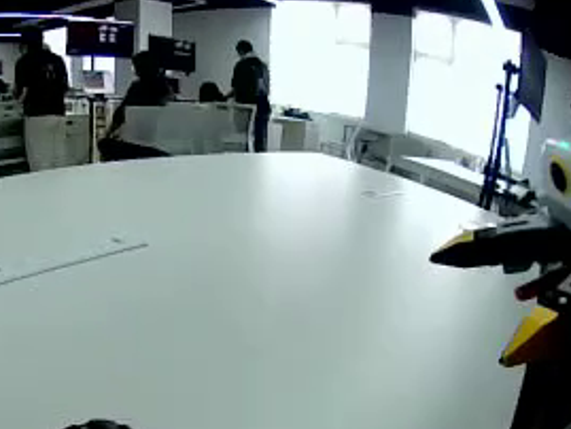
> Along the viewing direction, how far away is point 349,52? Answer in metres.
6.286
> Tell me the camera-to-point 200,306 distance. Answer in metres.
0.516
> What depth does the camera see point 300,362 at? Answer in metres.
0.448
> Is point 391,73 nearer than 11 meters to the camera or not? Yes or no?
Yes.
